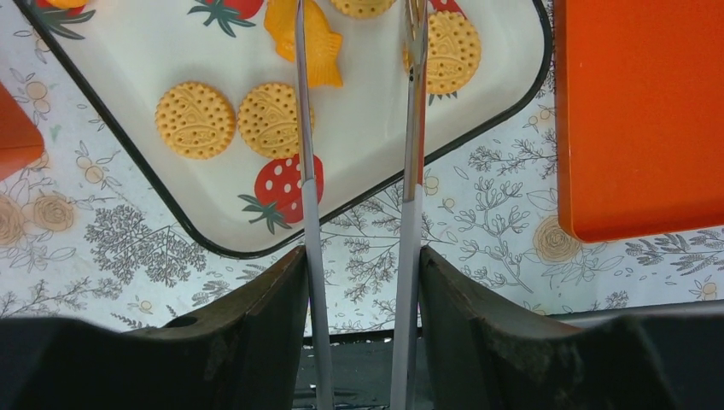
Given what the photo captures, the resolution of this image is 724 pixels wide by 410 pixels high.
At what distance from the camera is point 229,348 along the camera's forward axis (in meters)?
0.06

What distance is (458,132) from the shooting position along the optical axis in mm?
251

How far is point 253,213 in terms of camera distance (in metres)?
0.26

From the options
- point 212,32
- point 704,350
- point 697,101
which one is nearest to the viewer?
point 704,350

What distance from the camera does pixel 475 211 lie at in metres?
0.27

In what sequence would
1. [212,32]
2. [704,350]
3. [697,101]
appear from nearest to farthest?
[704,350] → [212,32] → [697,101]

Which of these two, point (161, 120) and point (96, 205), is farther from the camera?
point (96, 205)

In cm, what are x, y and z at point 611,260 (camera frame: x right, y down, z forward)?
(19.0, 4.0, 28.3)

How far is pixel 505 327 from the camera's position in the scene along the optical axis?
2.66 inches

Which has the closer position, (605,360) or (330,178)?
(605,360)

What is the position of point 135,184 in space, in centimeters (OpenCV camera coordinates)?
(-16.0, -1.7, 25.5)

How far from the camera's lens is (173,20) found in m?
0.23

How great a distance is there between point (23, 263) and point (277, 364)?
0.936 feet

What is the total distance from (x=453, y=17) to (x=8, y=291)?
0.37 metres

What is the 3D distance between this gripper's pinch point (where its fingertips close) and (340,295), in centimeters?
14.2

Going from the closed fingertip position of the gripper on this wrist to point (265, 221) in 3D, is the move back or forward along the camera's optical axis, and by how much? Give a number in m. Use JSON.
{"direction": "forward", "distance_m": 0.111}

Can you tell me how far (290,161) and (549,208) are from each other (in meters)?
0.19

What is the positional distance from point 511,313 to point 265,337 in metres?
0.06

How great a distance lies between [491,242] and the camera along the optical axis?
0.28m

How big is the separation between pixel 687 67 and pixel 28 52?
0.43 meters

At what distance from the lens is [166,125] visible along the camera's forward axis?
0.23 m

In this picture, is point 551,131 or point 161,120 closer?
point 161,120

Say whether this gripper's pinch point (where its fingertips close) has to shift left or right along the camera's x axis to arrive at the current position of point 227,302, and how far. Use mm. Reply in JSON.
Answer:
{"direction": "left", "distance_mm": 33}

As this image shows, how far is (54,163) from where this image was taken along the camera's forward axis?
24.9 cm

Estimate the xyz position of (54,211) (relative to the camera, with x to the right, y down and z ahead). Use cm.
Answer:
(-22.0, 0.2, 25.7)

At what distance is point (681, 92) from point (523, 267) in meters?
0.16

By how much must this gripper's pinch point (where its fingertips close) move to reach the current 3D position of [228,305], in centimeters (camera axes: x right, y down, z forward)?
(-3.2, 0.4, -6.3)
